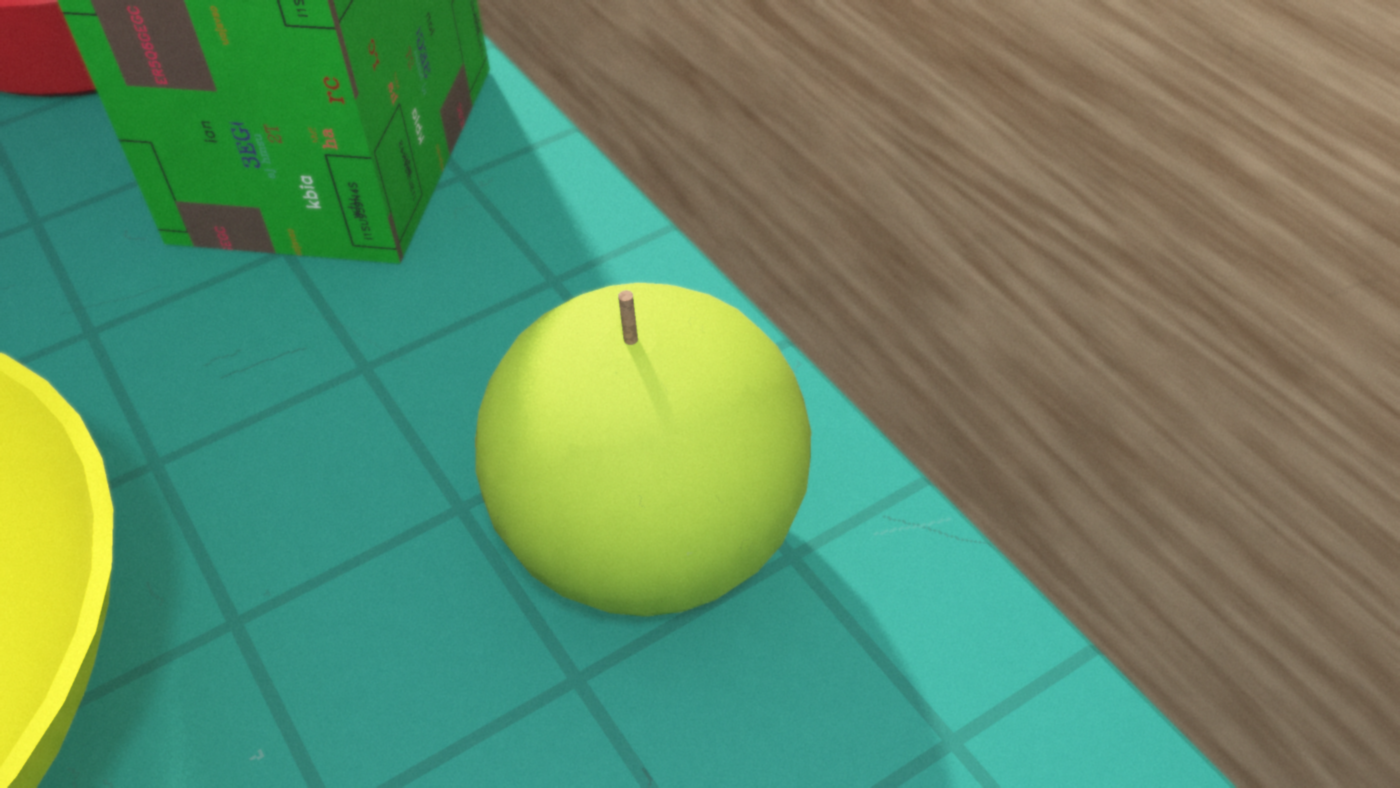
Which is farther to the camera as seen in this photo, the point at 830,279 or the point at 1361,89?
the point at 830,279

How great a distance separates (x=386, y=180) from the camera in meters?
0.318

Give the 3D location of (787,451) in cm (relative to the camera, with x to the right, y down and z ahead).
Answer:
(1.5, 1.0, 23.7)

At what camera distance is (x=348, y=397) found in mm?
304

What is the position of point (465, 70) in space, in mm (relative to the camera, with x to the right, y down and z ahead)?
(-61, -84, 364)

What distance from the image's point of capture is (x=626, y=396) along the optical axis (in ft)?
0.744

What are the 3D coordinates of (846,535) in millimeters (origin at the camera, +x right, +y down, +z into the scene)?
(29, 28, 273)

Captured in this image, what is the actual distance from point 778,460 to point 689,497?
0.018 m

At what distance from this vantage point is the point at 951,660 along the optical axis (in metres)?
0.253

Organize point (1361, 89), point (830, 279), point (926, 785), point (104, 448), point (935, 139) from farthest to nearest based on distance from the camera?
point (830, 279) > point (935, 139) > point (1361, 89) > point (104, 448) > point (926, 785)

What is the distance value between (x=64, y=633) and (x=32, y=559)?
2.1 cm

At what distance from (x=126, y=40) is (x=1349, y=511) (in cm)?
45.5

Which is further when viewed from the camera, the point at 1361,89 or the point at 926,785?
the point at 1361,89

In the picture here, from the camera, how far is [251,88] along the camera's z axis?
300mm

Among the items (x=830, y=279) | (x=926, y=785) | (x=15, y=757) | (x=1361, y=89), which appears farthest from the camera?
(x=830, y=279)

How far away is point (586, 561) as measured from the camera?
0.231m

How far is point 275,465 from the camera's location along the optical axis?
292 millimetres

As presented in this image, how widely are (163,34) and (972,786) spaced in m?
0.219

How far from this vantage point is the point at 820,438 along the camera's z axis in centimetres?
29.0

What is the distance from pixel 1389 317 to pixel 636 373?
1.147 feet

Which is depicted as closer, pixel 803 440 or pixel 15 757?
pixel 15 757

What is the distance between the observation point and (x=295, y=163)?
31.4cm

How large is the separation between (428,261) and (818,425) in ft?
0.345
